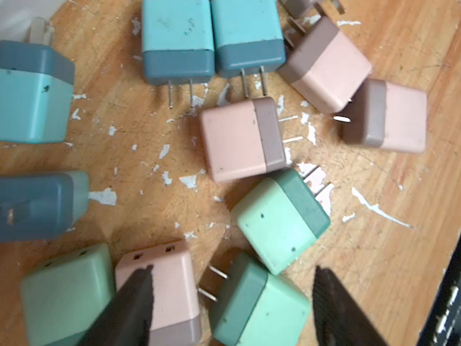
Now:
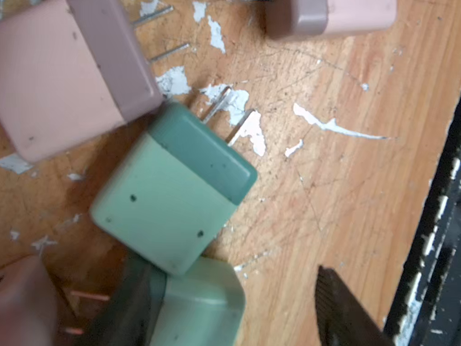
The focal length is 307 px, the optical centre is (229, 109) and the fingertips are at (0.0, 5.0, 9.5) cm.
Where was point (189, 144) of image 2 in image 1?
[297, 193]
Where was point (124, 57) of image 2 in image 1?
[273, 138]
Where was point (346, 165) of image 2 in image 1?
[382, 239]
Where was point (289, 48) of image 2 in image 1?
[354, 151]
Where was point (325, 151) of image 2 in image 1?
[369, 225]
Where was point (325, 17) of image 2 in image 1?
[382, 139]
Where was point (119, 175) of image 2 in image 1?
[256, 201]
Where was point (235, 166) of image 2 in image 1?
[319, 213]
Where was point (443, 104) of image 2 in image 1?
[457, 213]
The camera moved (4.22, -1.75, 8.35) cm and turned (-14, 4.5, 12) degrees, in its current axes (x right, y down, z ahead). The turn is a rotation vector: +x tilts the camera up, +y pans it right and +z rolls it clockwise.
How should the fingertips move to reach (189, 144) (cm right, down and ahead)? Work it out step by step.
Match in image 1: (297, 193)
Lens distortion: small
Without the rotation = (297, 193) rotated by (14, -4.5, -12) degrees = (278, 103)
Parallax in x = 278 - 189 = 89 px
Pixels from centre = 278 - 229 = 49 px
Depth = (focal length * move right - pixels from centre * move ahead) / parallax = (307 * 4.22 - 49 * 8.35) / 89 = (1295.54 - 409.15) / 89 = 886.39 / 89 = 10.0 cm
Right of the camera = (x - centre x) * depth / focal length = (189 - 229) * 10.0 / 307 = -1.3 cm
Down from the camera = (y - centre y) * depth / focal length = (144 - 109) * 10.0 / 307 = 1.1 cm
From the fingertips = (right, down, depth) - fingertips = (-1.3, 1.1, 10.0) - (0.0, 5.0, 9.5) = (-1.3, -3.9, 0.5) cm
Is that point where the fingertips would close? no
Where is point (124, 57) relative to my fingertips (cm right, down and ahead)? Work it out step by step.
Match in image 1: (273, 138)
Lens distortion: small
Without the rotation = (273, 138) rotated by (14, -4.5, -12) degrees = (246, 56)
Parallax in x = 246 - 124 = 122 px
Pixels from centre = 246 - 229 = 17 px
Depth = (focal length * move right - pixels from centre * move ahead) / parallax = (307 * 4.22 - 17 * 8.35) / 122 = (1295.54 - 141.95) / 122 = 1153.59 / 122 = 9.5 cm
Right of the camera = (x - centre x) * depth / focal length = (124 - 229) * 9.5 / 307 = -3.2 cm
Down from the camera = (y - centre y) * depth / focal length = (57 - 109) * 9.5 / 307 = -1.6 cm
From the fingertips = (right, down, depth) - fingertips = (-3.2, -1.6, 9.5) - (0.0, 5.0, 9.5) = (-3.2, -6.6, 0.0) cm
Is that point where the fingertips would close? no
